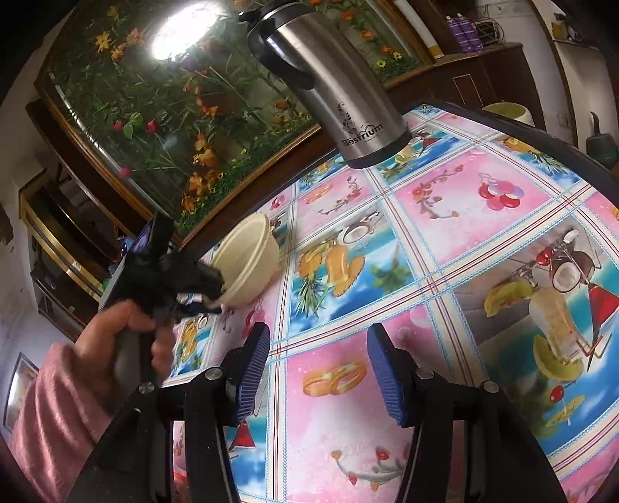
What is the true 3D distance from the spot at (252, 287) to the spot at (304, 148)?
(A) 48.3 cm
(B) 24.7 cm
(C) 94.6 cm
(C)
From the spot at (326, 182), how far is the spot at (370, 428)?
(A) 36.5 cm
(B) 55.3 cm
(A)
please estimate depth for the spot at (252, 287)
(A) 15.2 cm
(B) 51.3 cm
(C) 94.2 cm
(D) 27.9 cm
(D)
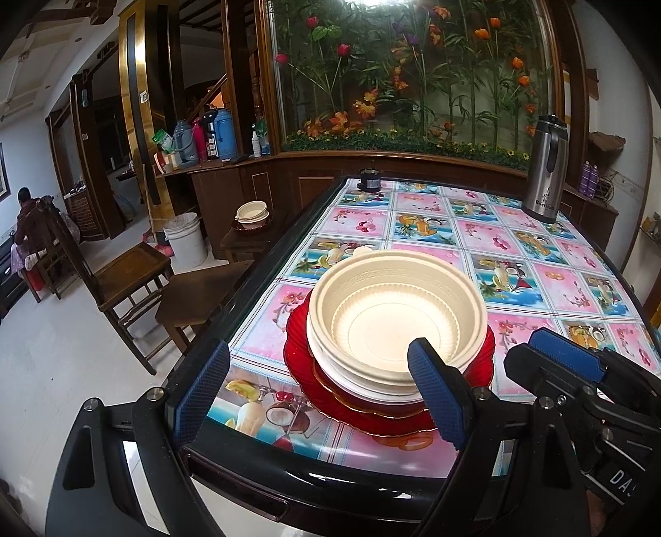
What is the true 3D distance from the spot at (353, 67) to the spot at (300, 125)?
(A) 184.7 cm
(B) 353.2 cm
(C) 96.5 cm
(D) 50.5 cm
(D)
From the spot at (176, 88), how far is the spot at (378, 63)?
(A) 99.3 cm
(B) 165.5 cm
(B)
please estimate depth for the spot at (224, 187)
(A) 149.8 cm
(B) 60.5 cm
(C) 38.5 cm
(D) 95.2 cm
(A)
